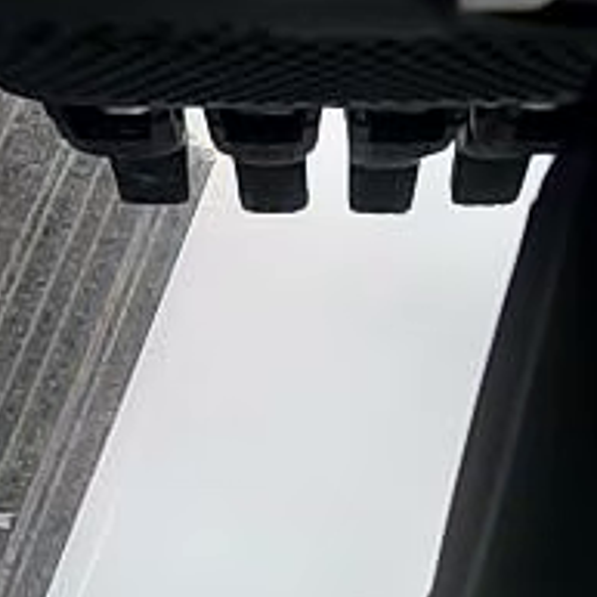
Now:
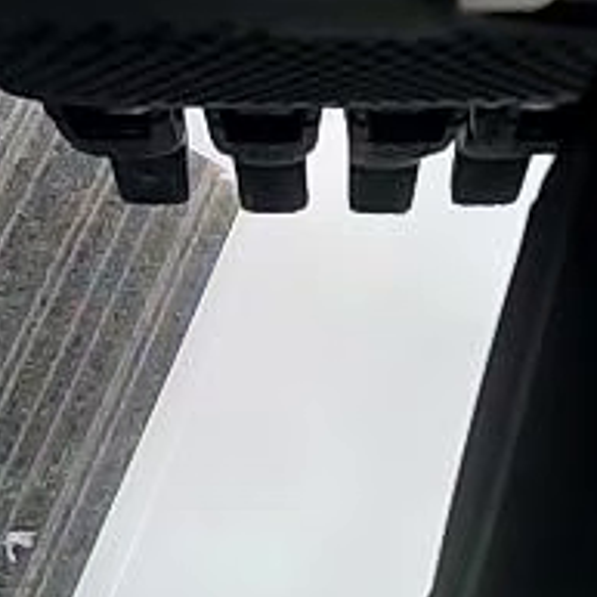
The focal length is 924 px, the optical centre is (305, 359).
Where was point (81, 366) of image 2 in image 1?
[53, 343]
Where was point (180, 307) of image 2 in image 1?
[152, 279]
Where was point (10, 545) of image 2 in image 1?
out of view
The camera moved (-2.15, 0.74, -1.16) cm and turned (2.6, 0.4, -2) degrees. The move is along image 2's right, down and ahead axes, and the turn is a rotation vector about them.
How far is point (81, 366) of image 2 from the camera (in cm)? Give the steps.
In image 1: (53, 343)
Lens distortion: small
With the camera's turn undone = (53, 343) rotated by (-2.6, -0.4, 2) degrees = (46, 376)
Shift in x = 46 - 81 = -35 px
Pixels from centre = 46 - 305 = -259 px
Depth = (focal length × move right - pixels from centre × move ahead) / shift = (924 × (-2.15) - (-259) × (-1.16)) / (-35) = (-1986.6 - 300.44) / (-35) = -2287.04 / (-35) = 65.3 cm
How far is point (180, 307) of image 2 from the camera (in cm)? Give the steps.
In image 1: (152, 279)
Lens distortion: small
With the camera's turn undone = (152, 279) rotated by (-2.6, -0.4, 2) degrees = (148, 316)
Shift in x = 148 - 180 = -32 px
Pixels from centre = 148 - 305 = -157 px
Depth = (focal length × move right - pixels from centre × move ahead) / shift = (924 × (-2.15) - (-157) × (-1.16)) / (-32) = (-1986.6 - 182.12) / (-32) = -2168.72 / (-32) = 67.8 cm
